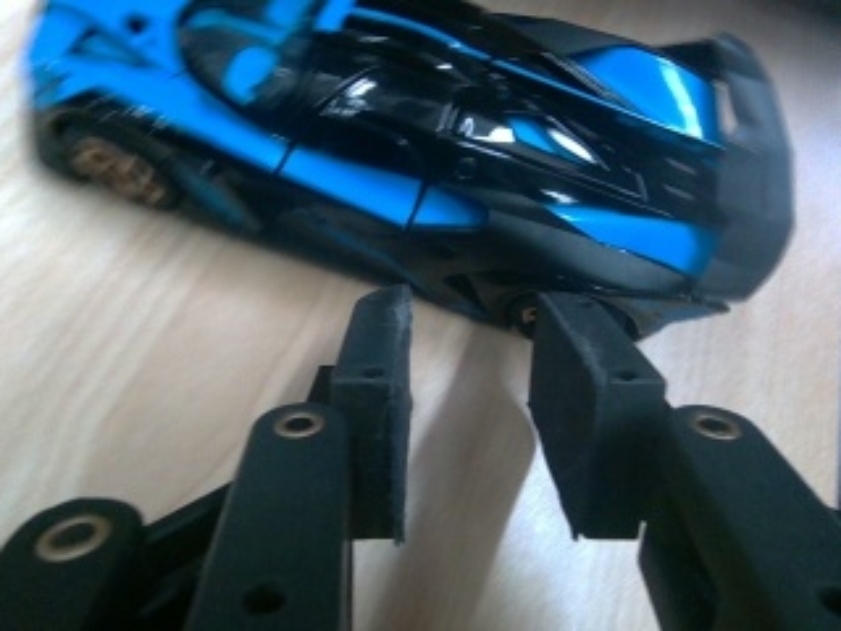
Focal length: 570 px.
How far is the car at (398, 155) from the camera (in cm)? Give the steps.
Physical size: about 13.4 cm
Endpoints: (34, 110), (790, 204)
Apparent size = sqrt((790 - 34)^2 + (204 - 110)^2) = 762 px
Distance = focal length * physical size / apparent size = 570 * 13.4 / 762 = 10.0 cm
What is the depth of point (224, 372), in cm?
10.7
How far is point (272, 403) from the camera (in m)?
0.106
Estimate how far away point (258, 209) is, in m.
0.110
